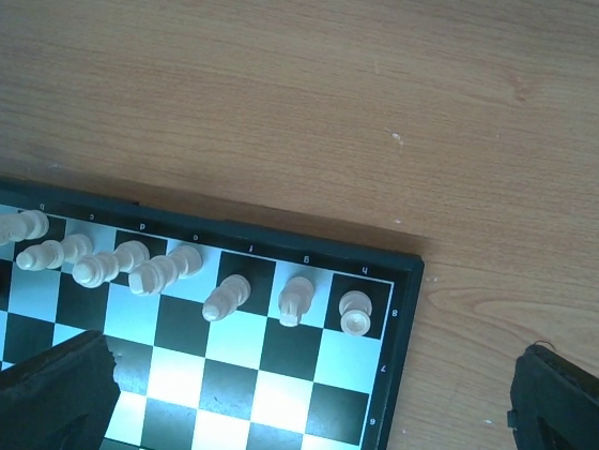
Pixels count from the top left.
From the wrist camera's point of view, how high or low is the board at 243,391 relative to the gripper's aim?

Down by 12.2 centimeters.

how far left-right is the board at 243,391 relative to the hand

Left by 4.2 centimeters.

Question for the scene: gripper goes 7 centimeters ahead in its facing direction — is the board at 243,391 still beyond it? (yes/no)

Yes.

